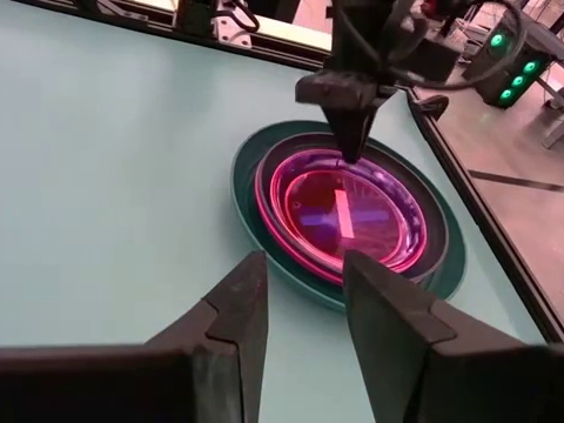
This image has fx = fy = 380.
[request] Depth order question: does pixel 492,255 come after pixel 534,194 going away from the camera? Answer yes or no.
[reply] No
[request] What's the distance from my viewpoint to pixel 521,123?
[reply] 3.309m
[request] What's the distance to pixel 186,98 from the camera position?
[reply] 0.485m
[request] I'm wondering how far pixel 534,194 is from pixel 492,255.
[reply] 2.550m
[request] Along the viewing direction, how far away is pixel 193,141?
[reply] 0.434m
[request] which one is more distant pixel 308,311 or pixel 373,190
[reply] Pixel 373,190
